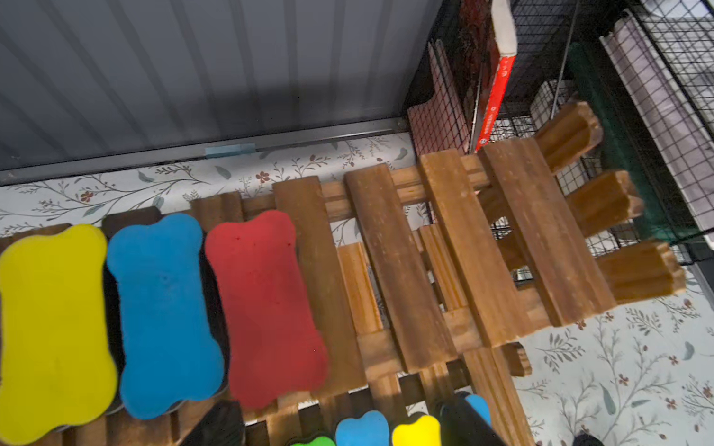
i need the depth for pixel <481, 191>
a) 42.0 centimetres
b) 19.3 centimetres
b
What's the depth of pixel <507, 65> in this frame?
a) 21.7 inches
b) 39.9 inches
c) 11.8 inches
c
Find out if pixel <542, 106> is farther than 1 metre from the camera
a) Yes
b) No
b
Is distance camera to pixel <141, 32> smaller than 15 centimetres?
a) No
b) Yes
a
